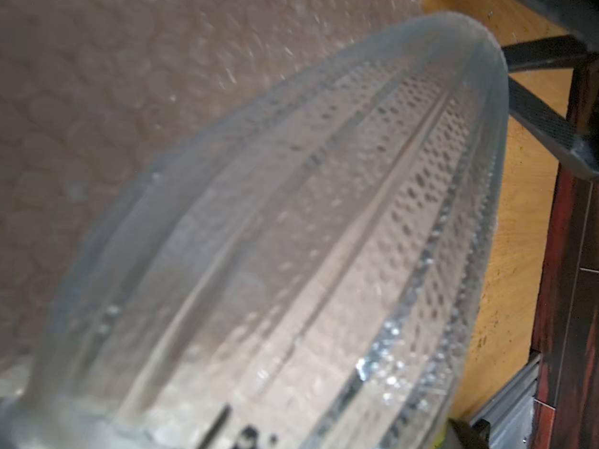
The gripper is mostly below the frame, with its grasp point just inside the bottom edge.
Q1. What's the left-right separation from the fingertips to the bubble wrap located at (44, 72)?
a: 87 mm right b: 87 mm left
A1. b

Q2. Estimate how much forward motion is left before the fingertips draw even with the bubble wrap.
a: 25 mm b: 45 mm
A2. b

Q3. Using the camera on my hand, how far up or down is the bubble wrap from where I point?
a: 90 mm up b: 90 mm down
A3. a

